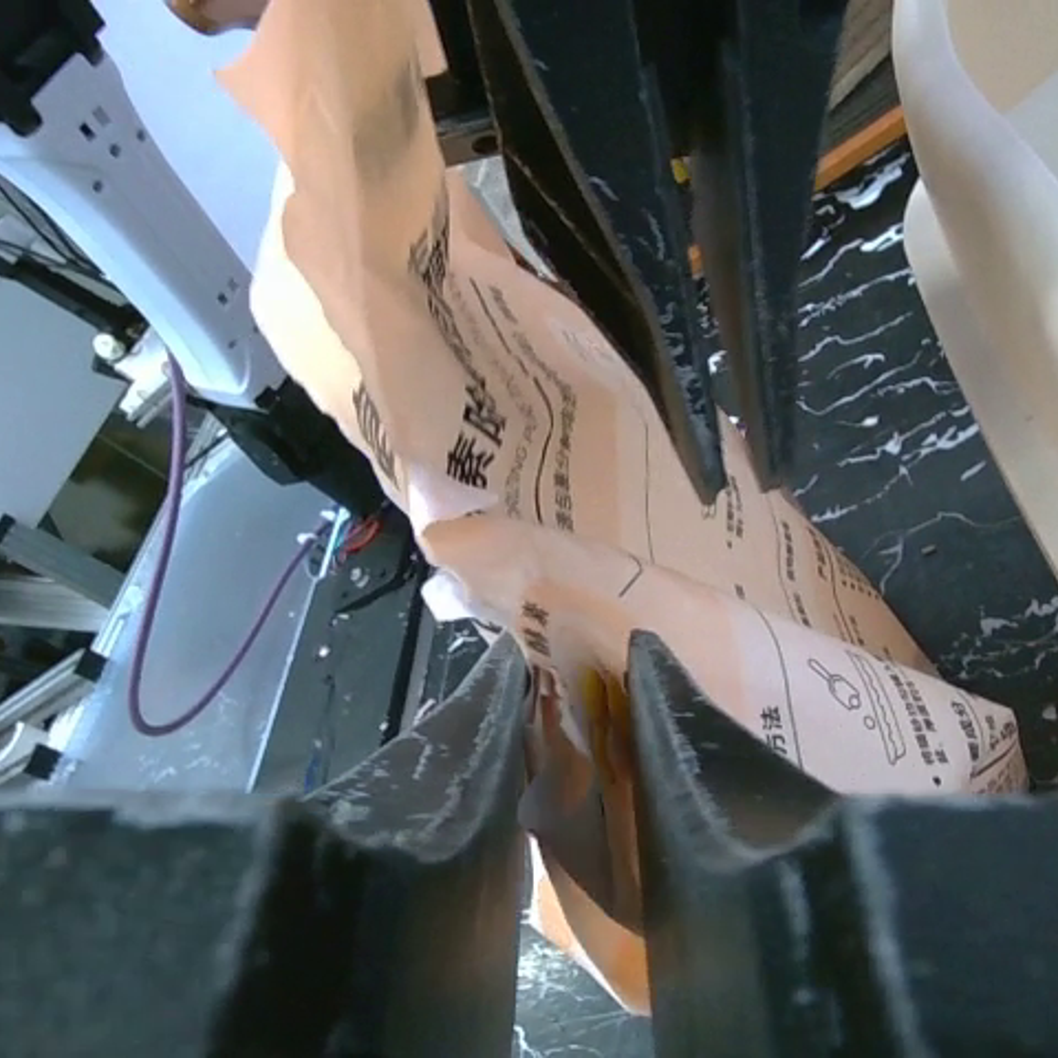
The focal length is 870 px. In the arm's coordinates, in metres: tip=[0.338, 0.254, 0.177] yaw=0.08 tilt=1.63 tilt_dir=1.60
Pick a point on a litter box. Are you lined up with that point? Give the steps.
Litter box: at (1054, 111)
Spot straight below the gripper: (584, 650)
Gap right in the image ≈ 0.138 m
Gap up in the image ≈ 0.224 m
Image right, in the arm's axes = (cos(yaw), sin(yaw)) = (cos(0.08), sin(0.08)) = (0.997, 0.080)
Image up, in the arm's axes = (-sin(yaw), cos(yaw)) = (-0.080, 0.997)
Move = gap right × image right + gap up × image up = 0.138 × (0.997, 0.080) + 0.224 × (-0.080, 0.997) = (0.120, 0.234) m
Target = tip + move = (0.338, 0.254) + (0.120, 0.234) = (0.458, 0.488) m
Length of the move = √(0.120² + 0.234²) = 0.263 m
Lined up (within 0.02 m)? 0.263 ≥ 0.02, so no
